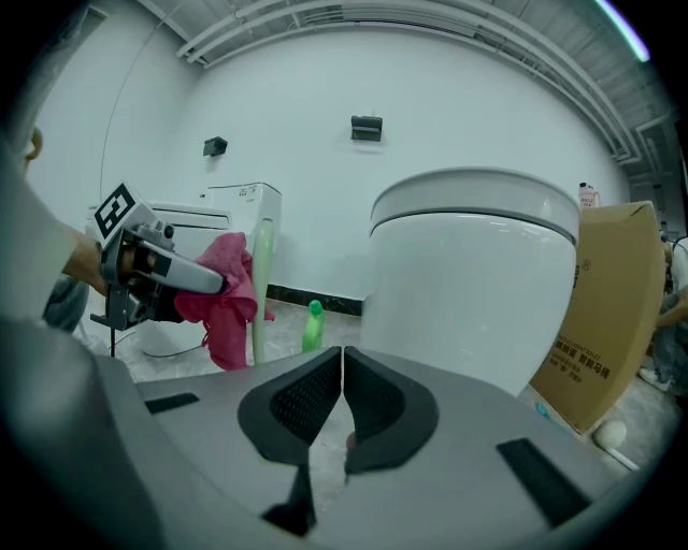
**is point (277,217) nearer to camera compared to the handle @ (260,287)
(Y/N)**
N

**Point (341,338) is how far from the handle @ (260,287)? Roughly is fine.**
54 cm

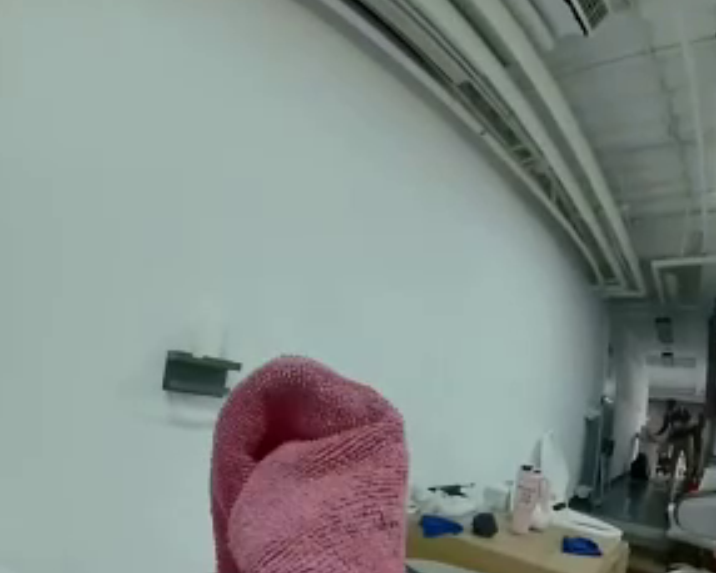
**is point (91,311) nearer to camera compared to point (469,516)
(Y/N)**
Y

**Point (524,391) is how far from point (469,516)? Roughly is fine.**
119 cm

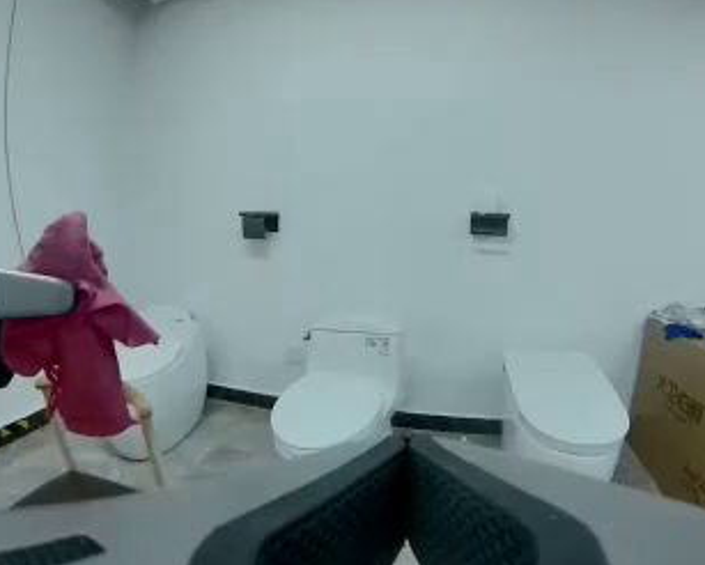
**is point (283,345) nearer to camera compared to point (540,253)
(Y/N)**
N

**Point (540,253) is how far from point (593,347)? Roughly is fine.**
51 cm

